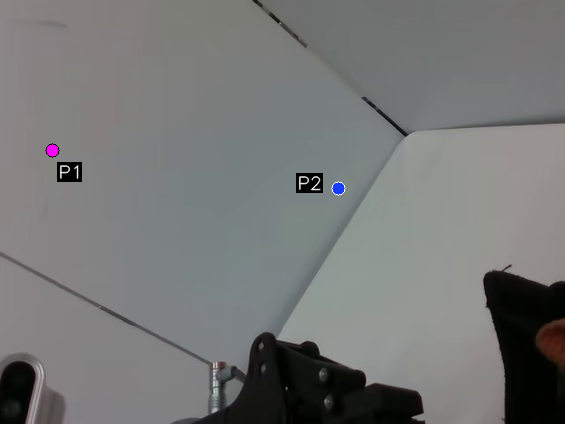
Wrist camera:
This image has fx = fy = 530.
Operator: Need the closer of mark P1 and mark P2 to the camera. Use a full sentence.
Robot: Comparing mark P1 and mark P2, the smaller distance from the camera belongs to mark P1.
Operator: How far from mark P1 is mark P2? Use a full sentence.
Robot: The vector from mark P2 to mark P1 has a length of 36.3cm.
